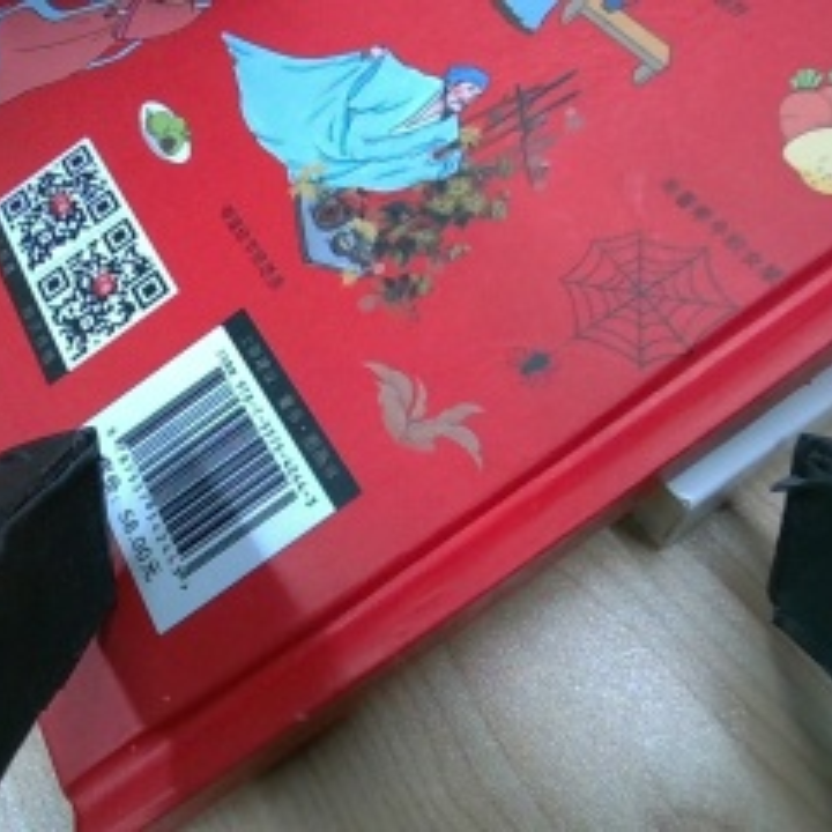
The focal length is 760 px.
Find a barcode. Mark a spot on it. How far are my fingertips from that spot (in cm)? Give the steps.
Where the fingertips would meet: pixel (435, 460), depth ≈ 11.2 cm
Barcode: pixel (223, 466), depth ≈ 9.0 cm
Forward = object depth - fingertip depth = 9.0 - 11.2 = -2.2 cm
Right of the fingertips ≈ -2.7 cm
Down from the fingertips ≈ -0.1 cm
Total distance = sqrt(forward^2 + right^2 + down^2) = sqrt((-2.2)^2 + (-2.7)^2 + (-0.1)^2) = 3.5 cm
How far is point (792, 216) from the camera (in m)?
0.09
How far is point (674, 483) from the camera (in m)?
0.08
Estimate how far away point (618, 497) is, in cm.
8.0
